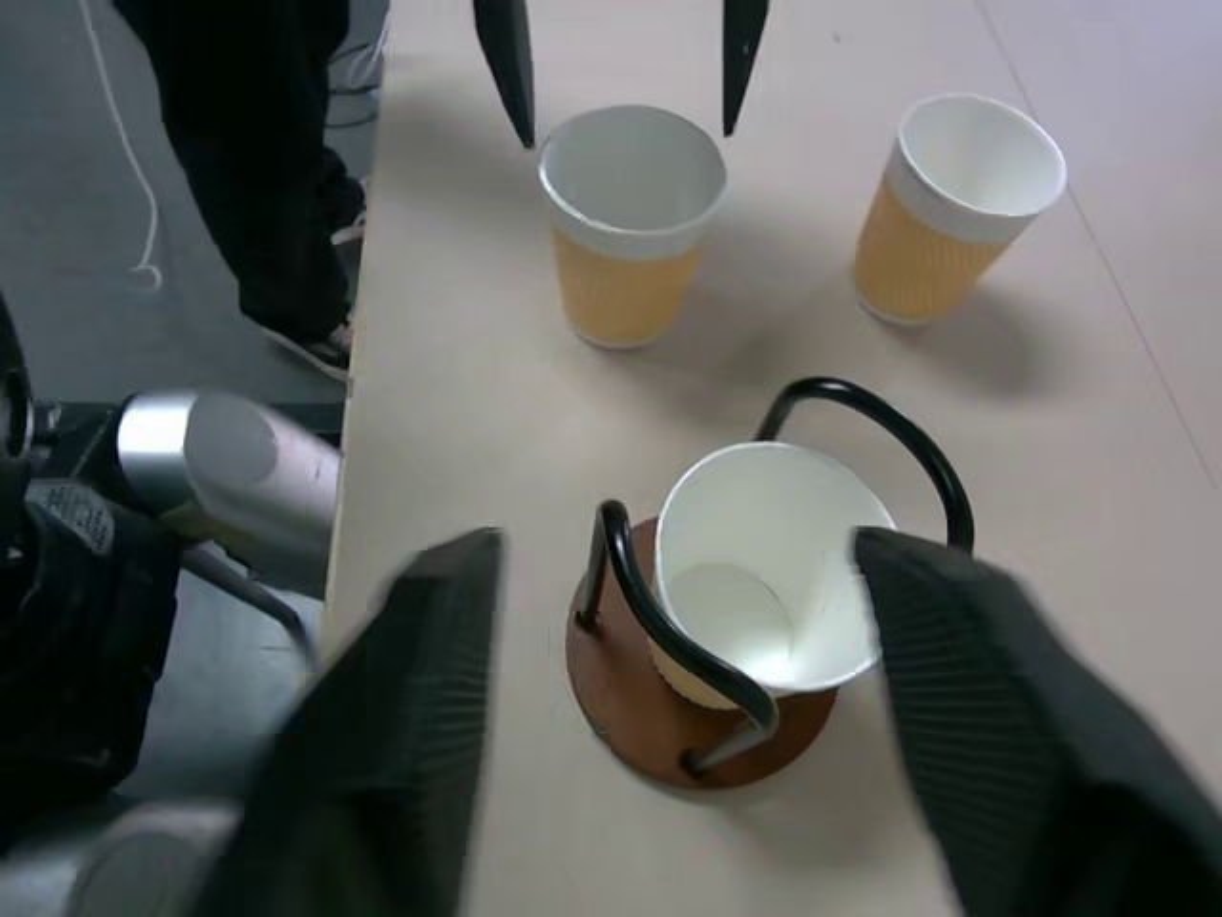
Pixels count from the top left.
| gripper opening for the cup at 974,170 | 2.5 inches. |
